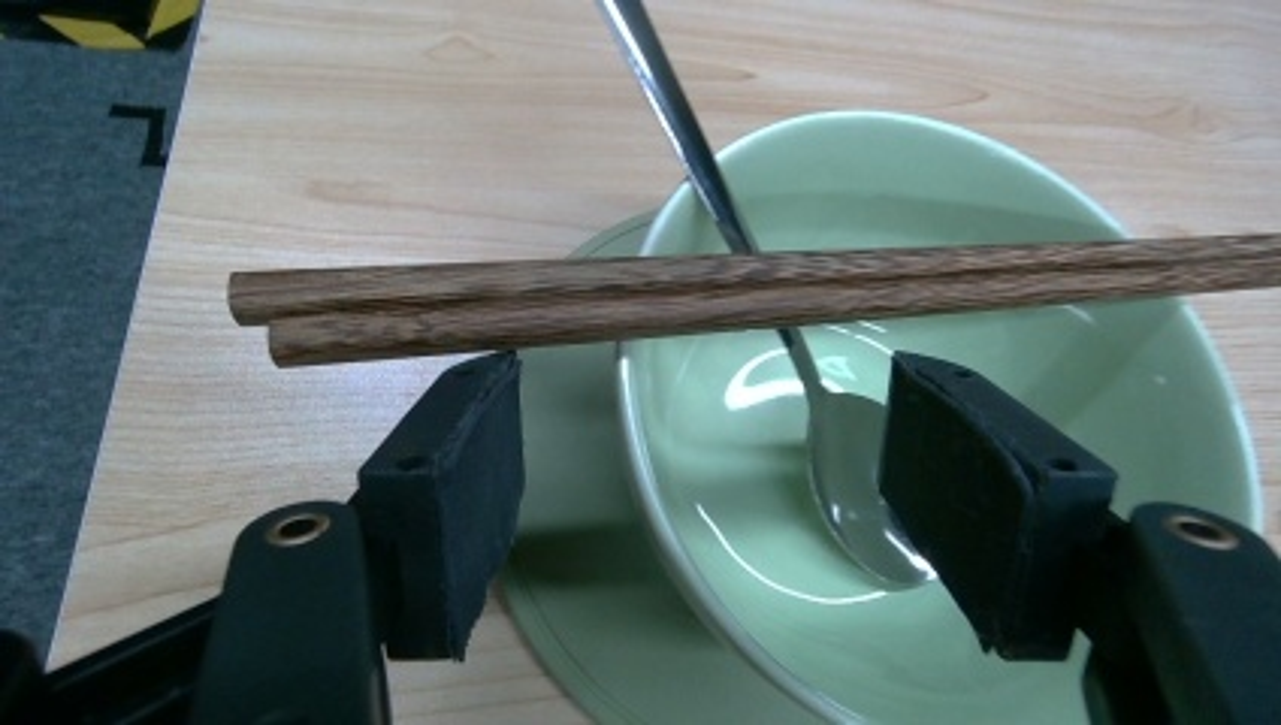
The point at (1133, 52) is 0 centimeters above the table.
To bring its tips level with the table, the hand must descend 6 centimeters.
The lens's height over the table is 16 centimeters.
